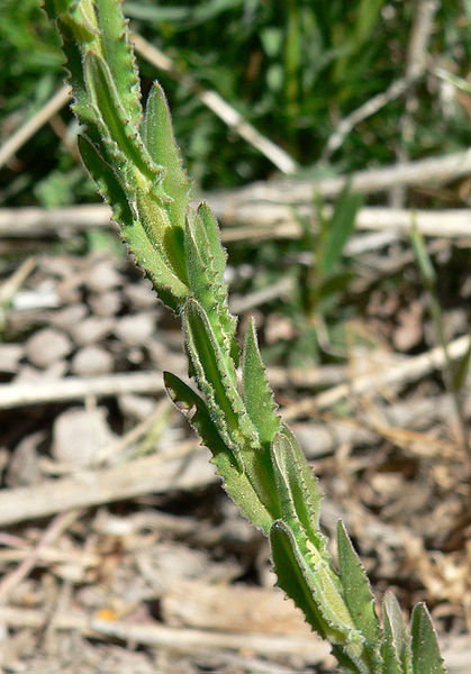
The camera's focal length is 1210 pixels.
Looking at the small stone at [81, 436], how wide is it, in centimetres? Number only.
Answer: 1.4
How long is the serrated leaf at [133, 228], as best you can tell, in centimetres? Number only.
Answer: 2.7
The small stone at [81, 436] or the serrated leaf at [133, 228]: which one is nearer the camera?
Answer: serrated leaf
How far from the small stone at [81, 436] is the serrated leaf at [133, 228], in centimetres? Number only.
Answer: 13.6
